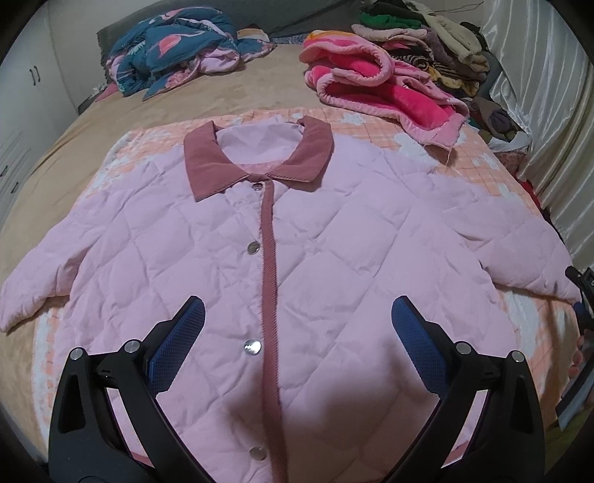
true distance the bright pink fleece garment located at 386,89 to the point at 109,268 (millimeters): 670
camera range to the orange checked blanket located at 483,167 (millimeters): 363
lens-to-bright pink fleece garment located at 386,89 distance (millimeters): 463
lens-to-pink quilted jacket located at 334,253 distance (millimeters): 231
3D dist the point at 261,218 to the pink quilted jacket located at 334,253 (millimeters): 91
